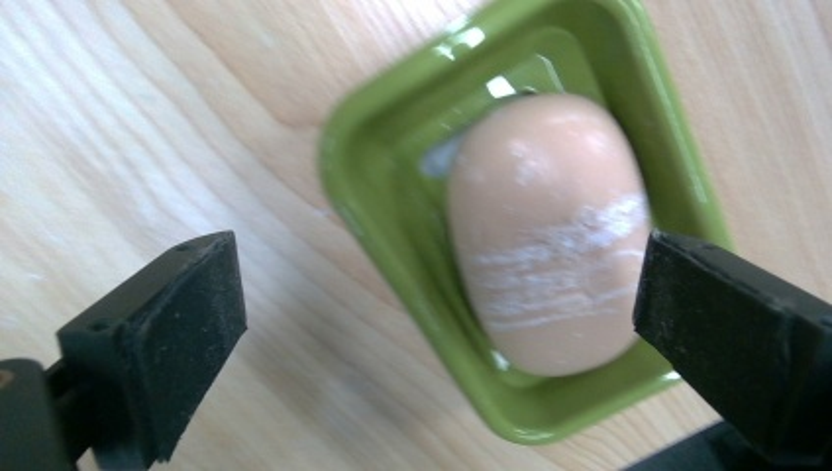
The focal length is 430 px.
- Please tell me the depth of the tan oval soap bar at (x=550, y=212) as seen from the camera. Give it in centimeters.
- Roughly 12.1 cm.
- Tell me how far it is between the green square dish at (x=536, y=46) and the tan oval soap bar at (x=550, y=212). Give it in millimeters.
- Somewhere around 51 mm.
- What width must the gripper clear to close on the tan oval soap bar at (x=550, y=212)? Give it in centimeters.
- 5.8 cm or so.
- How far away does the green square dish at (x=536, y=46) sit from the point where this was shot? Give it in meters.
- It's 0.127 m away.
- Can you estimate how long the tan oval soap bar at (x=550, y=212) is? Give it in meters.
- I'd put the tan oval soap bar at (x=550, y=212) at 0.090 m.
